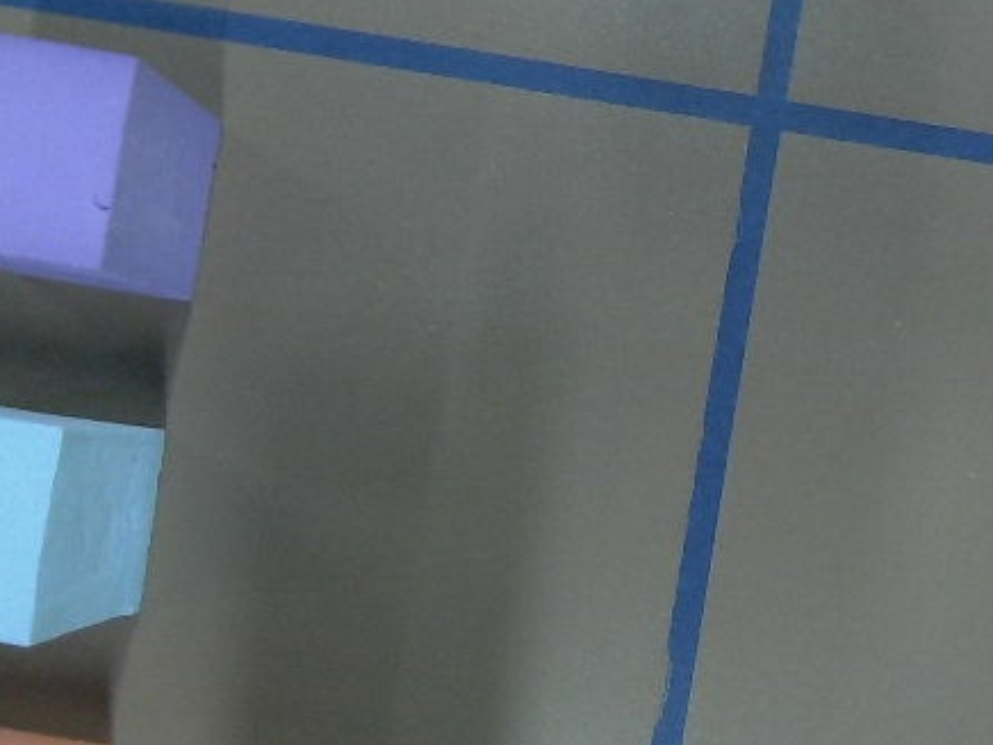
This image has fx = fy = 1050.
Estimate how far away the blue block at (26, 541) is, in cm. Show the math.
Physical span ≈ 6.0 cm
Endpoints: (12, 643), (44, 416)
Span in the image = √((44 - 12)² + (643 - 416)²) = 229 px
Depth = focal length · physical span / span in the image = 1050 · 6.0 / 229 = 27.5 cm
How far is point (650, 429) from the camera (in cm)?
35.0
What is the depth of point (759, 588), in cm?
35.0
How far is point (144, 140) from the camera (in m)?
0.298
